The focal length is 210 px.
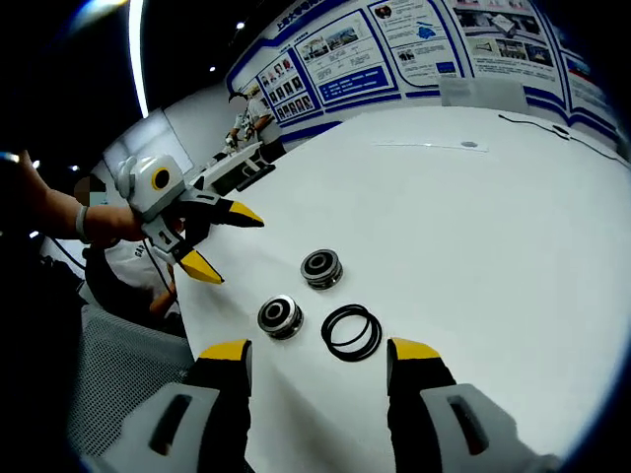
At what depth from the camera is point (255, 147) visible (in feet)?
6.511

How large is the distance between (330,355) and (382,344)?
0.042m

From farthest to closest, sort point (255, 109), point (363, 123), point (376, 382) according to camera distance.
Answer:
point (255, 109), point (363, 123), point (376, 382)

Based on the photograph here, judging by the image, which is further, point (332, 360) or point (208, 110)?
point (208, 110)

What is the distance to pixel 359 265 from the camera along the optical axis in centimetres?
21.5

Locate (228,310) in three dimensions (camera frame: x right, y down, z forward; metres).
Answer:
(-0.115, 0.085, 0.237)

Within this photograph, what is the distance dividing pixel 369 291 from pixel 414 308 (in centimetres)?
4.7

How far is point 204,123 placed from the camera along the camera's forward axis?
331.7 cm

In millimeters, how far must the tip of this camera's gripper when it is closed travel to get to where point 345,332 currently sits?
45

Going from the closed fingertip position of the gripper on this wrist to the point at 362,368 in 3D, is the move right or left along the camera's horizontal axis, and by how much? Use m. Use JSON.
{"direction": "right", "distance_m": 0.028}

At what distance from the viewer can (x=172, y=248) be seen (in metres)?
0.189

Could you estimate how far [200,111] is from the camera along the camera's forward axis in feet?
10.473

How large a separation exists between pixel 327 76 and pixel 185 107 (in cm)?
314.8

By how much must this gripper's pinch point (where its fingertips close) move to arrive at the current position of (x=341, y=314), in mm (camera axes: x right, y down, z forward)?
(16, 2, 51)

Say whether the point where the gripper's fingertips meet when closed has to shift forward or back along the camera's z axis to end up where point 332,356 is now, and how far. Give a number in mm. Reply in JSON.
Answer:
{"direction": "forward", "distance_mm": 26}

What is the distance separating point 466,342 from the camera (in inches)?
4.43

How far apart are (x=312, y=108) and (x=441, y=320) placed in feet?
10.294

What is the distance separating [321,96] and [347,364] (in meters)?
2.961

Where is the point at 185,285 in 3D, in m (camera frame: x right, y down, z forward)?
(-0.250, 0.078, 0.328)

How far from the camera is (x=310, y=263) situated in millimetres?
215

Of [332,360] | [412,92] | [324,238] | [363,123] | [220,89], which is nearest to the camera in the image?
[332,360]

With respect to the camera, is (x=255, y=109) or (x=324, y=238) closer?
(x=324, y=238)

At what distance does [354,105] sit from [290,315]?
2642mm

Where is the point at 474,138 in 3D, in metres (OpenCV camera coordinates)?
(0.369, -0.250, 0.345)

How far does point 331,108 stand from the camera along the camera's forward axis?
2356 mm

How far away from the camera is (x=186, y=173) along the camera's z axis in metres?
3.415

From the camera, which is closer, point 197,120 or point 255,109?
point 255,109
